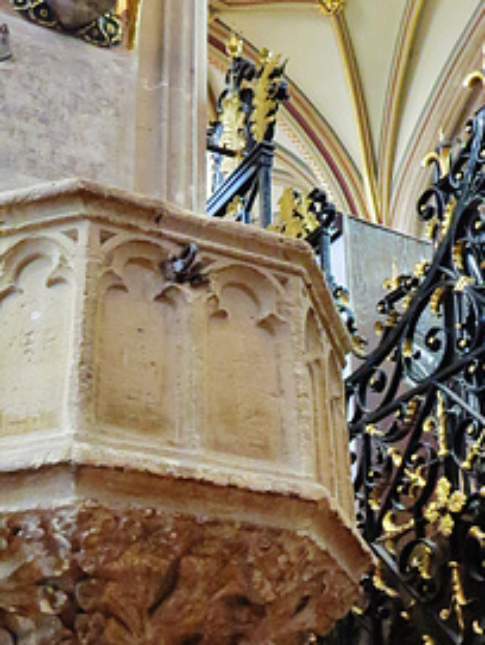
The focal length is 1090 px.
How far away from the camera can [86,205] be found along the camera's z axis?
7.27 ft

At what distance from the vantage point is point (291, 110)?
14.7m

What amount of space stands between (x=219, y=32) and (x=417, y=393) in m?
11.8

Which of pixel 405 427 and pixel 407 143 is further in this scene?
pixel 407 143

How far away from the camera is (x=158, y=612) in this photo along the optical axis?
81.1 inches

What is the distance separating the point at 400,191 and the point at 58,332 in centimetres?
1247

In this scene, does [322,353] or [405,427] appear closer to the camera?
[322,353]

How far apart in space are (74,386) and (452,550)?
180cm

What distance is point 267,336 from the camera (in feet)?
7.66

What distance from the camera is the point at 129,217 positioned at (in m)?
2.25

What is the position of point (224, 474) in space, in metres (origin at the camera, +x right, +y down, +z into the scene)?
(-0.03, 0.28, 2.00)

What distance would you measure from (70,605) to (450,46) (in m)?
12.9

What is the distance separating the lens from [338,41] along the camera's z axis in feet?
48.0

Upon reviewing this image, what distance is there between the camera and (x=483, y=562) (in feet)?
11.0

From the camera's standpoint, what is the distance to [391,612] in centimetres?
363

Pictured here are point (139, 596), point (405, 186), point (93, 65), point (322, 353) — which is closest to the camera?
point (139, 596)

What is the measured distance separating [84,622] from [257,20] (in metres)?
13.6

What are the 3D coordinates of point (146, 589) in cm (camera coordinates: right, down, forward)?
(-18, 50, 202)

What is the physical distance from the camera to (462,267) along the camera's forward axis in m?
3.75

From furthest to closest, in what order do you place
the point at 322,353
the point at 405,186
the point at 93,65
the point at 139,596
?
the point at 405,186 > the point at 93,65 > the point at 322,353 > the point at 139,596

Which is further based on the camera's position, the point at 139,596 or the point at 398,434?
the point at 398,434

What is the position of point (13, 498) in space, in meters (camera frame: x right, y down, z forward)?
(-0.41, 0.32, 1.92)

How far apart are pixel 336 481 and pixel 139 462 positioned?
57 centimetres
